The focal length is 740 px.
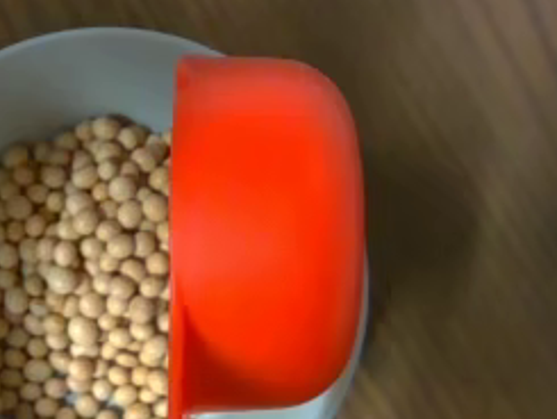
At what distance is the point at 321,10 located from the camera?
0.909ft

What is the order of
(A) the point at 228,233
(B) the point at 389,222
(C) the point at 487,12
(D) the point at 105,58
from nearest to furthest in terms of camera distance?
(A) the point at 228,233, (D) the point at 105,58, (B) the point at 389,222, (C) the point at 487,12

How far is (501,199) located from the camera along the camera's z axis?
284 millimetres

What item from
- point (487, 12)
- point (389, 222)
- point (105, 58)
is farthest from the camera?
point (487, 12)

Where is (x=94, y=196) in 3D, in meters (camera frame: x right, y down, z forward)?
(-0.050, -0.003, 0.196)

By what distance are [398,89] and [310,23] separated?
1.57 inches

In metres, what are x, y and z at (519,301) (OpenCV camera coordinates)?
(0.085, 0.034, 0.280)

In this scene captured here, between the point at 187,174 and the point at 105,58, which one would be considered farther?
the point at 105,58

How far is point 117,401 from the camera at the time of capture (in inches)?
7.77

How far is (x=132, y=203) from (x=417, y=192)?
119 mm

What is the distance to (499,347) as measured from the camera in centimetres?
27.6

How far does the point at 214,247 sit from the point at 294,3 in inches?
7.45

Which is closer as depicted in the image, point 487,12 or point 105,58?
point 105,58

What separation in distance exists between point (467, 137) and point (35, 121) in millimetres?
159

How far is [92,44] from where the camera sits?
0.569ft

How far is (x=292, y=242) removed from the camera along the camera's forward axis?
0.347 feet

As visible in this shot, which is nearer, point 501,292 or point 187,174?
point 187,174

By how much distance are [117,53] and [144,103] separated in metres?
0.021

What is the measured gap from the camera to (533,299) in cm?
28.1

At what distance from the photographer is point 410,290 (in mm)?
270

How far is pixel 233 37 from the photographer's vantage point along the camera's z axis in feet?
0.879

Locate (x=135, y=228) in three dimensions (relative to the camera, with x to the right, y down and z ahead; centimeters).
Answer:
(-3.9, 0.5, 19.7)

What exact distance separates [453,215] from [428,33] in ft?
0.220
